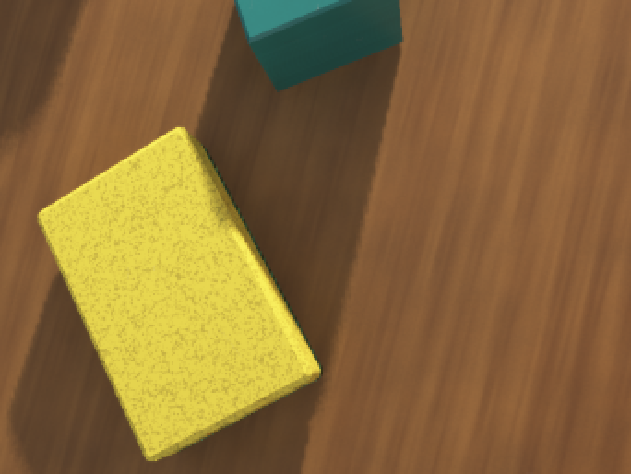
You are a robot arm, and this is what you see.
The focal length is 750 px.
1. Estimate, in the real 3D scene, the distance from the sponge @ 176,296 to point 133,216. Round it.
3 cm
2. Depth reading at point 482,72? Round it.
27 cm
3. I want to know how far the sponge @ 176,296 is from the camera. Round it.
25 cm
